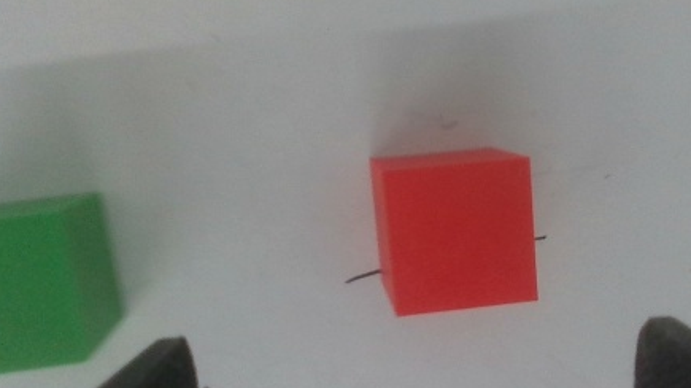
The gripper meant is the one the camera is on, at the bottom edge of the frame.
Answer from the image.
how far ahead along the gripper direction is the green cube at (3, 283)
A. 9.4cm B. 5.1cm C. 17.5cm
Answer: A
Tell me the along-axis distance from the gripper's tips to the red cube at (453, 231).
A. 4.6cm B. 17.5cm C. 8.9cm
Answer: C
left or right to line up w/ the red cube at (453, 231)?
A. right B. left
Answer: A
